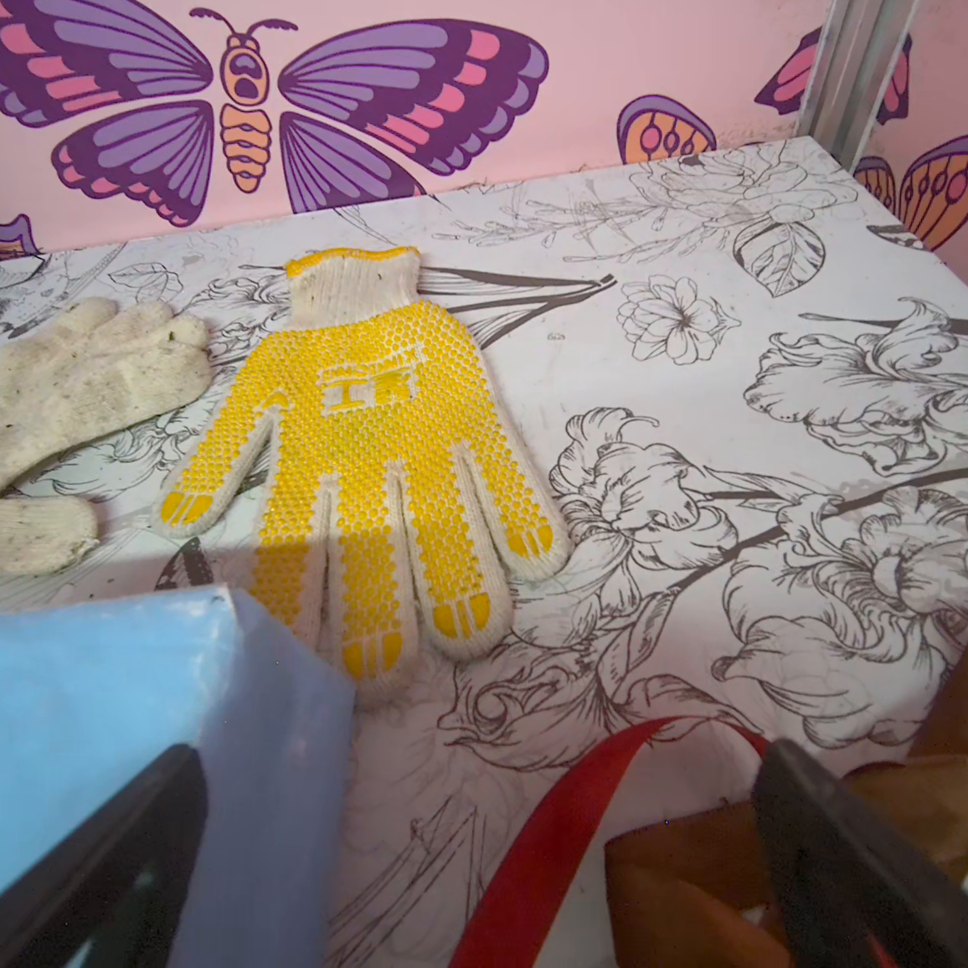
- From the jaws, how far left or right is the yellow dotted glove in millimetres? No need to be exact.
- 31 millimeters to the left
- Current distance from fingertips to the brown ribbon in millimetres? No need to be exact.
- About 126 millimeters
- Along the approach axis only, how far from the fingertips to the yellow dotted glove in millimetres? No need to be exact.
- About 134 millimeters
